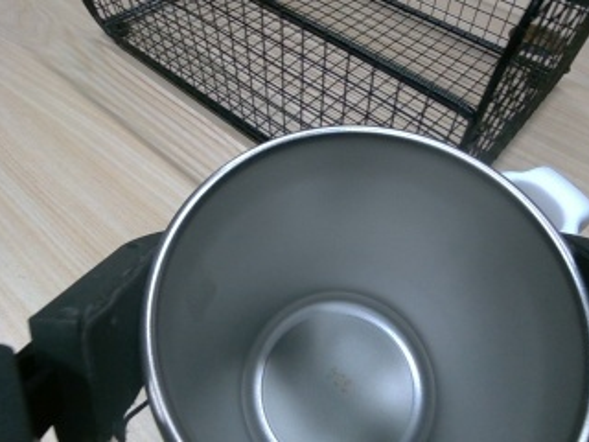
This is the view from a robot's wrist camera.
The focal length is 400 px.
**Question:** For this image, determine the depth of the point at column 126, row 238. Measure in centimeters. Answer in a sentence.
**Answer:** The camera is 23.5 centimeters from the point at column 126, row 238.

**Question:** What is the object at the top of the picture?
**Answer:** It is a black wire basket.

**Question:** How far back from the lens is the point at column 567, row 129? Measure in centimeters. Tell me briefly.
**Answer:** Looks like 27.6 centimeters.

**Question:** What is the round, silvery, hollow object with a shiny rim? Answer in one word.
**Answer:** Cup

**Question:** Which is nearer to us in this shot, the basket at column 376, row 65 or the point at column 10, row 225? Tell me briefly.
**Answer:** Looks like the basket at column 376, row 65.

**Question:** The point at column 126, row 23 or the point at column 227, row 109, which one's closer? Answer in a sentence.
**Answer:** It looks like the point at column 227, row 109 is nearer.

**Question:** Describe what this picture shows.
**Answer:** A metal cup is seen from above between dark gripper fingers, with a black wire basket behind it on a light wooden surface.

